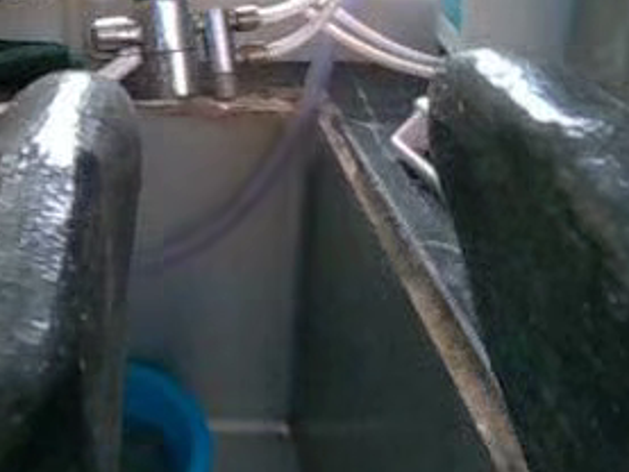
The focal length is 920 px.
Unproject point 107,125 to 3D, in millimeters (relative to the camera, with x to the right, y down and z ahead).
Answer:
(-18, -10, 79)

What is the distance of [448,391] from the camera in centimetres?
27.7

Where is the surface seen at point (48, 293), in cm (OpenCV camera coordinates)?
(-1.8, 0.4, 5.9)

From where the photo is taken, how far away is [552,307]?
7.4 centimetres

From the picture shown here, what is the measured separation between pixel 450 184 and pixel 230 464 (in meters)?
0.49

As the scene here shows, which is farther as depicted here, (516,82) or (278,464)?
(278,464)

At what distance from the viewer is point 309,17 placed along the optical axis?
377 mm

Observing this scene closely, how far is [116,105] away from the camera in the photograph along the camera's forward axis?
8.6 centimetres

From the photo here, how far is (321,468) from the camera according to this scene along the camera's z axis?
0.49m

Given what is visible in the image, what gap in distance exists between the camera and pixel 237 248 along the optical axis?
540mm

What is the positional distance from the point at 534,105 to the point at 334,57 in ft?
1.43

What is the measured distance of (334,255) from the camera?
1.458 ft

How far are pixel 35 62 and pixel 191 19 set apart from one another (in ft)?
0.58

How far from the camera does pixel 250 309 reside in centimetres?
55.5

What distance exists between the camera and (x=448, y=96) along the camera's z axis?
0.09 m

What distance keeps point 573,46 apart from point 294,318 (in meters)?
0.23

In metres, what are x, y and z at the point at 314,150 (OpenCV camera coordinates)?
(-0.001, -0.046, 0.493)

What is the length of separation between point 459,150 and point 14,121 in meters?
0.04
